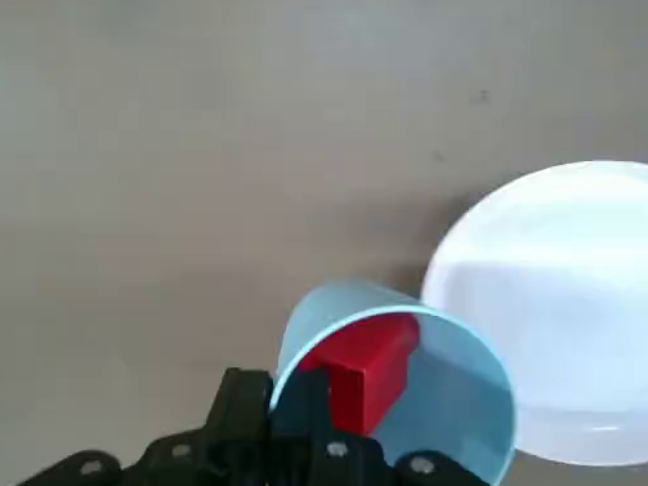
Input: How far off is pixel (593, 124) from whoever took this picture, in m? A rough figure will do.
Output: 0.28 metres.
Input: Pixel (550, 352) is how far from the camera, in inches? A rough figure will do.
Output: 12 inches.
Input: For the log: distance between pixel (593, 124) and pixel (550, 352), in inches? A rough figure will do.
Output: 5 inches.
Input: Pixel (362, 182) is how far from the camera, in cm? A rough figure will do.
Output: 31 centimetres.
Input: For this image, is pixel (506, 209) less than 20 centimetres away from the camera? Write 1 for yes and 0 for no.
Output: 0
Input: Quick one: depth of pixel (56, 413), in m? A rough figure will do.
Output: 0.43 metres.
